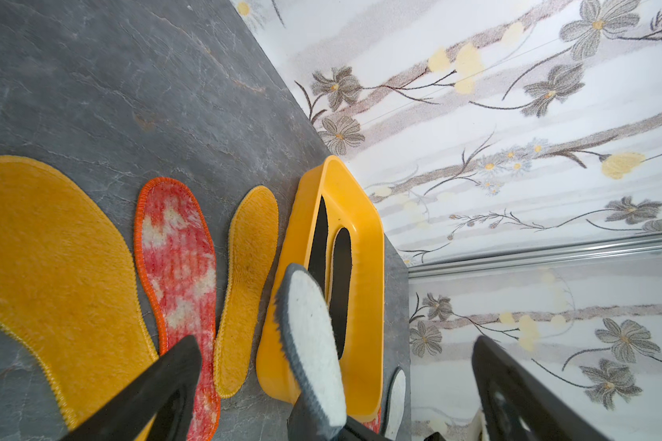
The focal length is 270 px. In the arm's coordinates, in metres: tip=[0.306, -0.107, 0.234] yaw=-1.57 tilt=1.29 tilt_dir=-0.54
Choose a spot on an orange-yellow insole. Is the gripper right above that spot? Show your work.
Orange-yellow insole: pixel (254, 227)
Going straight down, the gripper lands at: (76, 353)
Offset right in the picture ≈ 0.136 m
Offset up in the picture ≈ 0.138 m
Picture right, in the arm's axes = (cos(yaw), sin(yaw)) = (cos(-1.57), sin(-1.57)) = (0.001, -1.000)
Picture up, in the arm's axes = (-sin(yaw), cos(yaw)) = (1.000, 0.001)
Move = offset right × picture right + offset up × picture up = 0.136 × (0.001, -1.000) + 0.138 × (1.000, 0.001) = (0.138, -0.136) m
Target = tip + move = (0.306, -0.107) + (0.138, -0.136) = (0.444, -0.243) m
Distance to move = √(0.138² + (-0.136)²) = 0.194 m
Lined up (within 0.02 m)? 0.194 ≥ 0.02, so no
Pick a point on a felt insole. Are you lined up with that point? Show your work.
Felt insole: pixel (175, 255)
Going straight down, the gripper lands at: (76, 353)
Offset right in the picture ≈ 0.048 m
Offset up in the picture ≈ 0.079 m
Picture right, in the arm's axes = (cos(yaw), sin(yaw)) = (cos(-1.57), sin(-1.57)) = (0.001, -1.000)
Picture up, in the arm's axes = (-sin(yaw), cos(yaw)) = (1.000, 0.001)
Move = offset right × picture right + offset up × picture up = 0.048 × (0.001, -1.000) + 0.079 × (1.000, 0.001) = (0.079, -0.048) m
Target = tip + move = (0.306, -0.107) + (0.079, -0.048) = (0.385, -0.155) m
Distance to move = √(0.079² + (-0.048)²) = 0.092 m
Lined up (within 0.02 m)? 0.092 ≥ 0.02, so no
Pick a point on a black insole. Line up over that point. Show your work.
Black insole: pixel (341, 250)
Going straight down, the gripper lands at: (76, 353)
Offset right in the picture ≈ 0.354 m
Offset up in the picture ≈ 0.170 m
Picture right, in the arm's axes = (cos(yaw), sin(yaw)) = (cos(-1.57), sin(-1.57)) = (0.001, -1.000)
Picture up, in the arm's axes = (-sin(yaw), cos(yaw)) = (1.000, 0.001)
Move = offset right × picture right + offset up × picture up = 0.354 × (0.001, -1.000) + 0.170 × (1.000, 0.001) = (0.170, -0.354) m
Target = tip + move = (0.306, -0.107) + (0.170, -0.354) = (0.476, -0.461) m
Distance to move = √(0.170² + (-0.354)²) = 0.393 m
Lined up to begin with (within 0.02 m)? 0.393 ≥ 0.02, so no
